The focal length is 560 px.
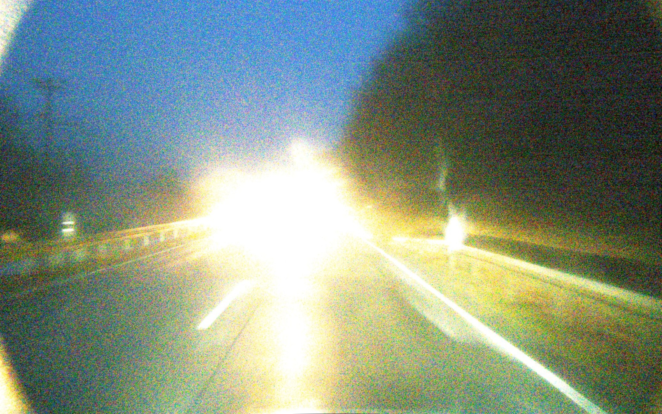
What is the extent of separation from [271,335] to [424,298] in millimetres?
3498

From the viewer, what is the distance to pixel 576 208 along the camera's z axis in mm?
11229

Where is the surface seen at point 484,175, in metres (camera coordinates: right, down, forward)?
(5.89, -1.08, 22.09)

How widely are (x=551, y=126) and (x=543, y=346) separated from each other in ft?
45.0

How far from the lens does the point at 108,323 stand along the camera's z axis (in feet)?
23.0

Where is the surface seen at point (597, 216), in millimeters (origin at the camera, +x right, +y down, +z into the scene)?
(4748, 221, 10143)

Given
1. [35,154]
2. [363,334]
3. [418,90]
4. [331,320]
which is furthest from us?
[418,90]

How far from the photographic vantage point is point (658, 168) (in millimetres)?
10018

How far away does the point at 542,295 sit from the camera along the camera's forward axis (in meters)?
9.28

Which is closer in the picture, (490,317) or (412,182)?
(490,317)

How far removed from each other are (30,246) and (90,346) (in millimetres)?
7717

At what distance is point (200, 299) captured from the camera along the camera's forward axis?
9.00 m

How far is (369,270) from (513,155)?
9.53 m

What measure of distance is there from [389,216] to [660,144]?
22.8m

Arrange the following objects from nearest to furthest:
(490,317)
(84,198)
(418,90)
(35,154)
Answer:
(490,317) → (84,198) → (35,154) → (418,90)

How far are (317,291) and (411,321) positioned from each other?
241 centimetres

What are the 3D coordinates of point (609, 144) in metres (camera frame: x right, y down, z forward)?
(6.60, -1.36, 13.45)

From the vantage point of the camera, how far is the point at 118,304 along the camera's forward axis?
825cm

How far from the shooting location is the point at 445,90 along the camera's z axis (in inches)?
1036

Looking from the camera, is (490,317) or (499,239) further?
(499,239)

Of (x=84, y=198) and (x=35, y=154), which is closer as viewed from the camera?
(x=84, y=198)

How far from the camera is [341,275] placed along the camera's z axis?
11837mm

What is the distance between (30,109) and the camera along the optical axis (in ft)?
63.6
